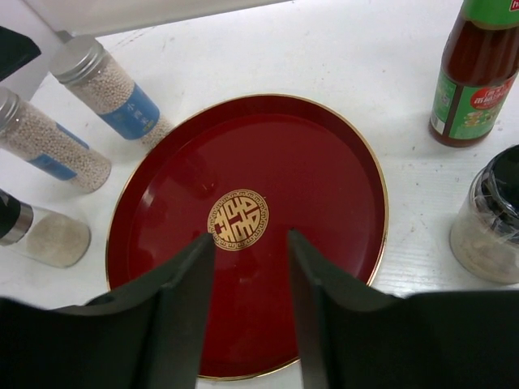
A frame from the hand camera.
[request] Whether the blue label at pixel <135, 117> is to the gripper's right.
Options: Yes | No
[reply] No
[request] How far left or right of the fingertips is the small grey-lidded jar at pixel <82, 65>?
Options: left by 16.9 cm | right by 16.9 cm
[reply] left by 16.9 cm
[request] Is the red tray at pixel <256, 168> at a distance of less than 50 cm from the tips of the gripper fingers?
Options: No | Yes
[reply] Yes
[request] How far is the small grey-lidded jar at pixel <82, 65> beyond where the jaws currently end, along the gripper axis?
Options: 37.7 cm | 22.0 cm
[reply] 22.0 cm
